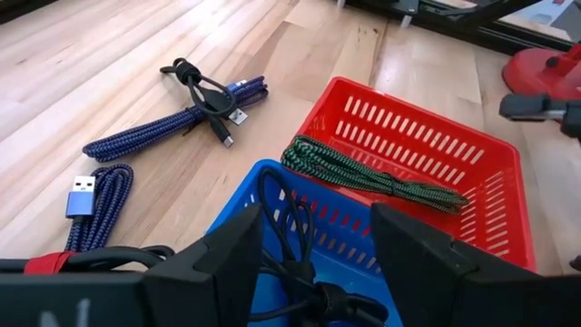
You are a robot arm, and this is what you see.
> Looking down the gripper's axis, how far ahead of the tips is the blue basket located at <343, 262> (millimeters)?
72 mm or so.
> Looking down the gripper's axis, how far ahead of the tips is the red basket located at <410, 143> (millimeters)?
146 mm or so.
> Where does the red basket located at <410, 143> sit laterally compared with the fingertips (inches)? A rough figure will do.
Around 4 in right.
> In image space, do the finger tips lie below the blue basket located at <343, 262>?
No.
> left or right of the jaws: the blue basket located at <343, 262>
For the blue basket located at <343, 262>, it's right.
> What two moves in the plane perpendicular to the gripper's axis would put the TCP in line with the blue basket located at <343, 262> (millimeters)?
Go 25 mm right and 76 mm down.
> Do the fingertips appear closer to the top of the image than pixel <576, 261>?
Yes.
